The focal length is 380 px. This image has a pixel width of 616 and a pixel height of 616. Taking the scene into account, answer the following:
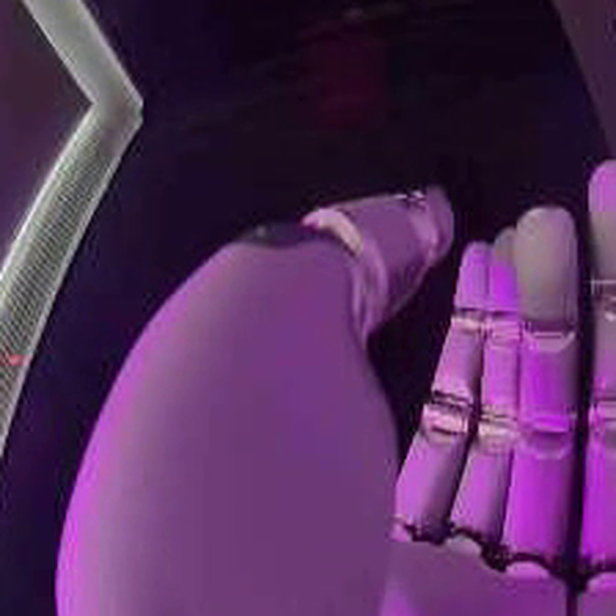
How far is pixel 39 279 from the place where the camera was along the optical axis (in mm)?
1035

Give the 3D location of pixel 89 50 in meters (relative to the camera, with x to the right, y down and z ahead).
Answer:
(-0.800, -0.723, 1.114)

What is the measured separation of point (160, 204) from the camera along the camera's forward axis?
36.98 inches

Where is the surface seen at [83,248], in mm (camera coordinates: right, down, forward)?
(-719, -152, 1089)

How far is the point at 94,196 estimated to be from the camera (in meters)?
1.14

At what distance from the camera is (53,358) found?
3.169 ft

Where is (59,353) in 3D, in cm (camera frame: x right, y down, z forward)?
(-72.2, 9.7, 95.8)

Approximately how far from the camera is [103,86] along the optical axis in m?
1.15

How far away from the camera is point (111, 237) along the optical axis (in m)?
1.01

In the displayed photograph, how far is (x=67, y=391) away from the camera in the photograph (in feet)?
2.88

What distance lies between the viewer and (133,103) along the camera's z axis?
3.978 feet

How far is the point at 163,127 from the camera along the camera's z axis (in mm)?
1111
